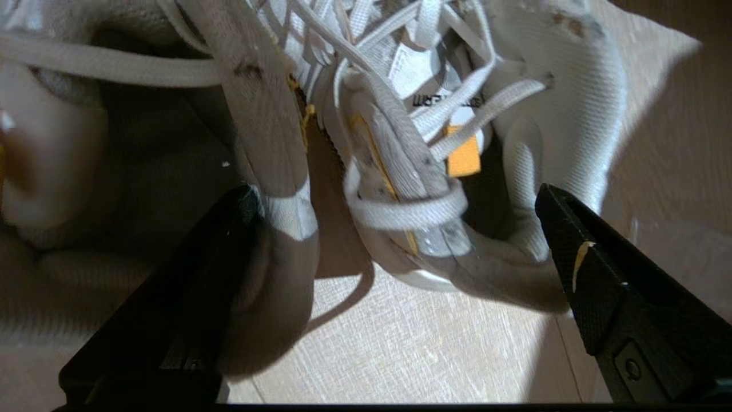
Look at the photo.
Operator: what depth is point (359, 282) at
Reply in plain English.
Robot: I'd estimate 233 millimetres.
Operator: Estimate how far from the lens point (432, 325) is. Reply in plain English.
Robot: Somewhere near 249 millimetres.
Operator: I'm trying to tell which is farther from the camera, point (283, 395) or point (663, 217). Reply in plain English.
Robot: Point (663, 217) sits farther back.
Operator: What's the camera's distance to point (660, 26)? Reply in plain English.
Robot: 264 millimetres, roughly.
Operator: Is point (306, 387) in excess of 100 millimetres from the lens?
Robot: Yes.
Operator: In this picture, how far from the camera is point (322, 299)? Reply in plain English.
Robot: Its depth is about 229 millimetres.
